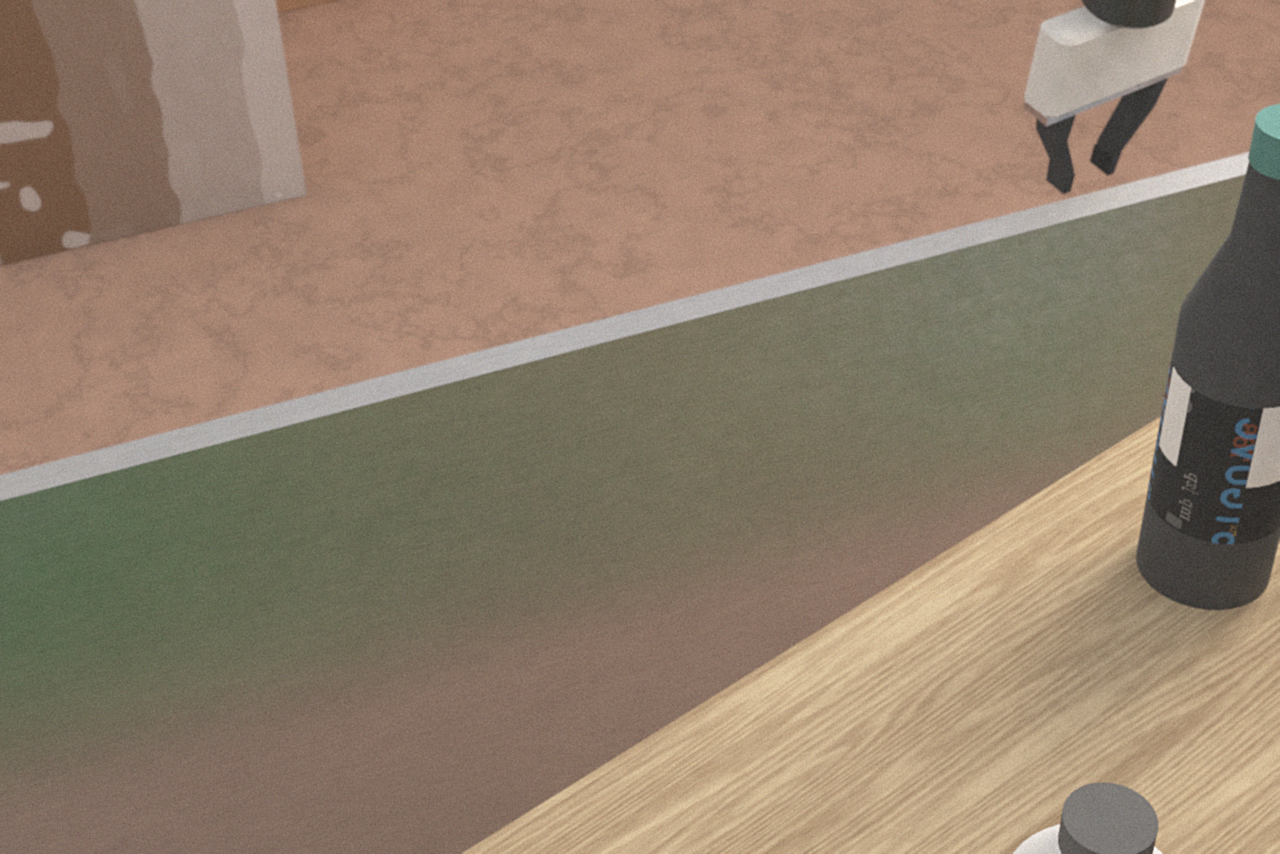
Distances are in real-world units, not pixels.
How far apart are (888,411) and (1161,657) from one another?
33.2 cm

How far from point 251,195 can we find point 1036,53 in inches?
80.41

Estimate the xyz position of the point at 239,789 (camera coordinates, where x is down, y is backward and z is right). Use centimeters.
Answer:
(21.1, -111.8, -23.3)

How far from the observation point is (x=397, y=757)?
1154mm

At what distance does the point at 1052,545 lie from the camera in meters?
0.896

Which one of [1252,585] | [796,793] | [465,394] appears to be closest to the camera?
[796,793]

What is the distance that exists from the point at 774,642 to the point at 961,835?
46.2cm

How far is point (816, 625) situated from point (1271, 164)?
1.833 ft

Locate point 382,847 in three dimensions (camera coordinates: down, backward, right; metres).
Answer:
(0.261, -1.196, -0.160)

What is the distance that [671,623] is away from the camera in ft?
3.863

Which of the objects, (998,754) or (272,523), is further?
(272,523)

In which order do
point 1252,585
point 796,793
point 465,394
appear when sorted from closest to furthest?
point 796,793 < point 1252,585 < point 465,394

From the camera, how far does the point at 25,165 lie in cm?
280.7

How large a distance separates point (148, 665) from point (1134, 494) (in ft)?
1.719

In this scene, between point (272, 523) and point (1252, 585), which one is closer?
point (1252, 585)

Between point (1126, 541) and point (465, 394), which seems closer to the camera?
point (1126, 541)

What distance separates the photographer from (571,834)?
0.772 meters

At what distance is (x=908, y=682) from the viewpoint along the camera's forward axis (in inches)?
32.73

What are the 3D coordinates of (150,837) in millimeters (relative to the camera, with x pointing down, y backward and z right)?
(238, -1113, -283)

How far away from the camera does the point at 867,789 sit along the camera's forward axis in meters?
0.786

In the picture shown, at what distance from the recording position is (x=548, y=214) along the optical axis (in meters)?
2.958

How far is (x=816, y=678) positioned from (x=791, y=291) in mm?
290

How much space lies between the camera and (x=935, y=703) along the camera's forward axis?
0.821 m
